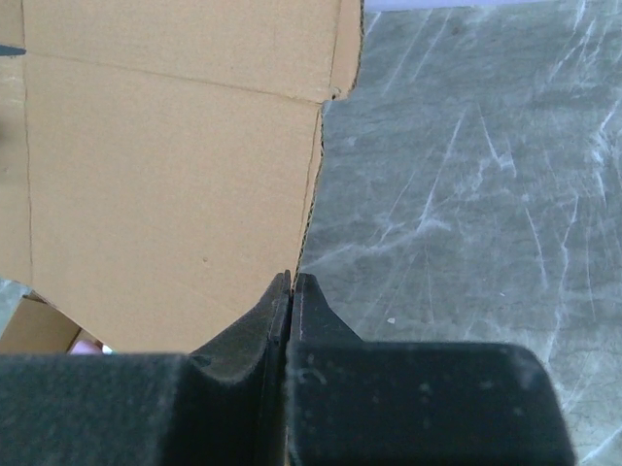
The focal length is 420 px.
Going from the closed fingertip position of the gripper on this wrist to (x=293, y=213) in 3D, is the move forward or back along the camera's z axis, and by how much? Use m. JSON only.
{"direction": "forward", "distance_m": 0.023}

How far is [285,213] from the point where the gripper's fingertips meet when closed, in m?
0.037

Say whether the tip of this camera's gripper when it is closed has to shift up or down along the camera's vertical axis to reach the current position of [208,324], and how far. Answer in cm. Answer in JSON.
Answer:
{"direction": "down", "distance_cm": 2.9}

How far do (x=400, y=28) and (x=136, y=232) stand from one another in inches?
11.17

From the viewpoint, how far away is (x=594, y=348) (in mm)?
253

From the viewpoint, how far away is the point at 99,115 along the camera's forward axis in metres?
0.237

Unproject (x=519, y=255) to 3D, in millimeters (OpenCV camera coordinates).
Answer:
(140, 15, 282)

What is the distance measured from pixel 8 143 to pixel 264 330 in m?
0.301

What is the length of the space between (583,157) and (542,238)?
64mm

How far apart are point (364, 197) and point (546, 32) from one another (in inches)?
7.47

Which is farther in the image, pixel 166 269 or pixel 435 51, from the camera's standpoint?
pixel 435 51

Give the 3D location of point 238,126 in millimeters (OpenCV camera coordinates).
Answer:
(-31, -45, 179)

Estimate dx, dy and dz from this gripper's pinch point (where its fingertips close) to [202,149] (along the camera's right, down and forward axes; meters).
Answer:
(-0.045, -0.057, 0.045)

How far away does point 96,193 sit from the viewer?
254mm

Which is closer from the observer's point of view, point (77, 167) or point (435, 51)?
point (77, 167)

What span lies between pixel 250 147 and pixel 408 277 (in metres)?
0.172

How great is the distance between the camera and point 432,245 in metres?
0.304

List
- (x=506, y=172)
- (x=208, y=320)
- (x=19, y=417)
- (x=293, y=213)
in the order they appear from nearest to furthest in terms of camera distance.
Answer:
(x=19, y=417) < (x=293, y=213) < (x=208, y=320) < (x=506, y=172)

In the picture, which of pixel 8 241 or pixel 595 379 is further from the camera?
pixel 8 241

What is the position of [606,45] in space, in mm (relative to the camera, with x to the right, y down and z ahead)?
(216, -138, 303)

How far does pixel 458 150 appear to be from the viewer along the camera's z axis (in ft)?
1.043

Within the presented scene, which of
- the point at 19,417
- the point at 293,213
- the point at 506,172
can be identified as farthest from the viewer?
the point at 506,172

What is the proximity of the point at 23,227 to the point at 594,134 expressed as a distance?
0.417 meters

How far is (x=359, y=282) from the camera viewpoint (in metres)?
0.314

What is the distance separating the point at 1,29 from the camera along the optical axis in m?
0.265

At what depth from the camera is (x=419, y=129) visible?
33.4 centimetres

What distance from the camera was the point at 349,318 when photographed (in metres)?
0.308
